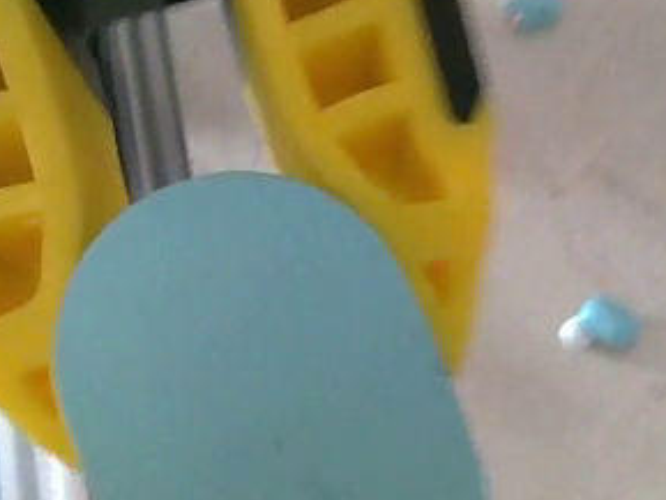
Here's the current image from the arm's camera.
Along the camera's viewing axis, the spot at [270, 130] is 12 cm out.
The depth of the spot at [533, 97] is 38 cm.
The distance between the lens and the spot at [171, 436] is 10 cm.
The camera's distance to the spot at [203, 443] comes out to 10 cm.
Of the spot at [240, 155] and the spot at [24, 176], the lower depth value goes to the spot at [24, 176].
The spot at [494, 296] is at a depth of 36 cm.
Measured point to point, the spot at [203, 443] and the spot at [240, 155] are 33 cm apart.
